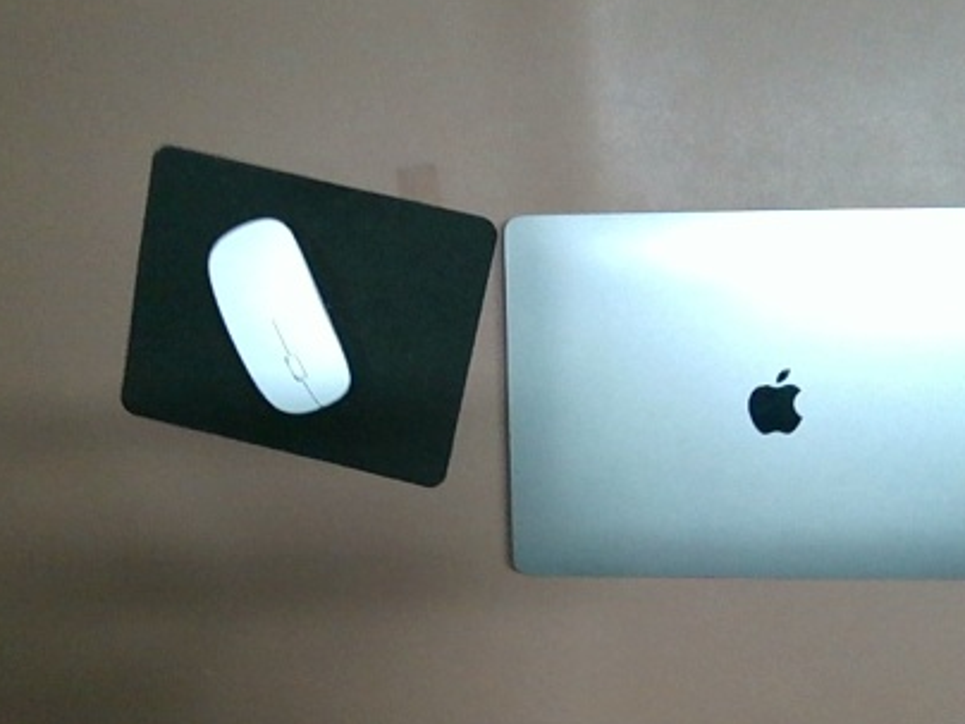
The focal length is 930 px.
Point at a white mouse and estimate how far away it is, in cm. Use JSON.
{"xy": [271, 304], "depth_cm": 52.5}
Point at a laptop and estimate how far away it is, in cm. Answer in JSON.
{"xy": [753, 393], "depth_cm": 53.0}
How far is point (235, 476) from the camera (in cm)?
57.2
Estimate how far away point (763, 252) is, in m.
0.515
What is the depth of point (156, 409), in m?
0.567
